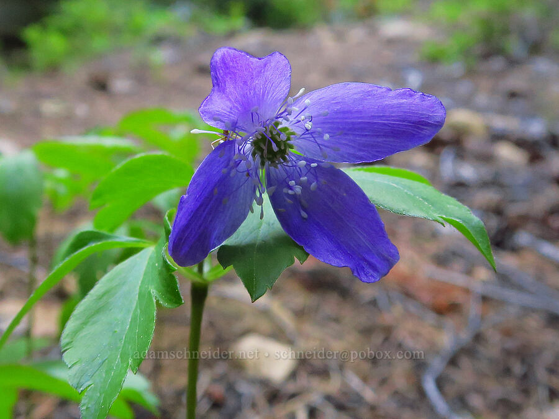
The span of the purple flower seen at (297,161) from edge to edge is 1.4 inches.
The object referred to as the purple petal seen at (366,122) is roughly 0.9 inches long.
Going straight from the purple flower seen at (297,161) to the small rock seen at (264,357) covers 3.4 inches.
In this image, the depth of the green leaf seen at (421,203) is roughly 3.9 inches.
